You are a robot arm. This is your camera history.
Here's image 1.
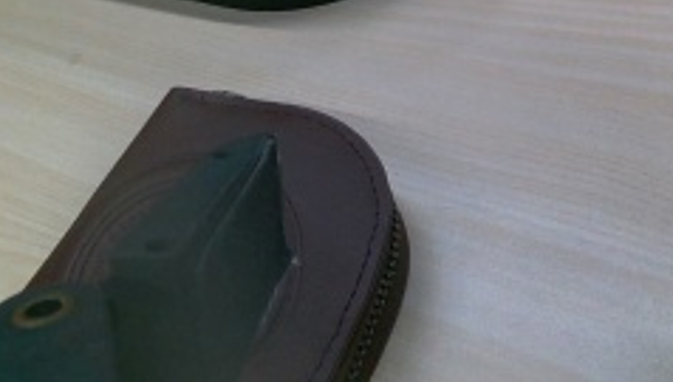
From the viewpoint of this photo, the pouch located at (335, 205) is 5.9 inches away.
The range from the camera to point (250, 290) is 3.5 inches.
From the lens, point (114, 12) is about 10.3 inches away.
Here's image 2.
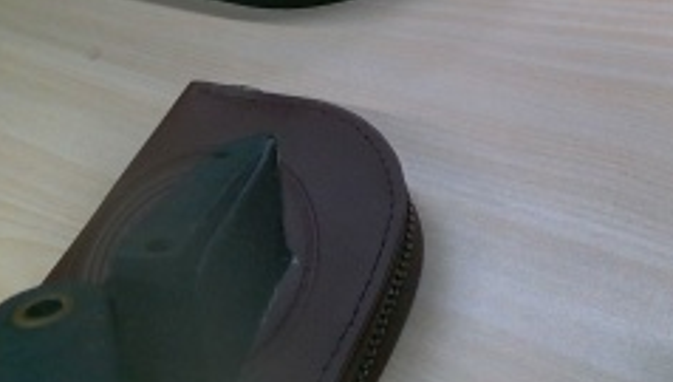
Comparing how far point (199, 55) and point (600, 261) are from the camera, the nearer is point (600, 261).
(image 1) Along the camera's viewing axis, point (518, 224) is 6.2 inches out.
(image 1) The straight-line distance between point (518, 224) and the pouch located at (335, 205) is 1.9 inches.
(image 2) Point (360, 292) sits 5.5 inches from the camera.
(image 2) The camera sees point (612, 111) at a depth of 6.5 inches.
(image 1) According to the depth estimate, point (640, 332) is 5.4 inches from the camera.
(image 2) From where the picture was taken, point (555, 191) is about 6.3 inches away.
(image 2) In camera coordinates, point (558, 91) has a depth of 6.9 inches.
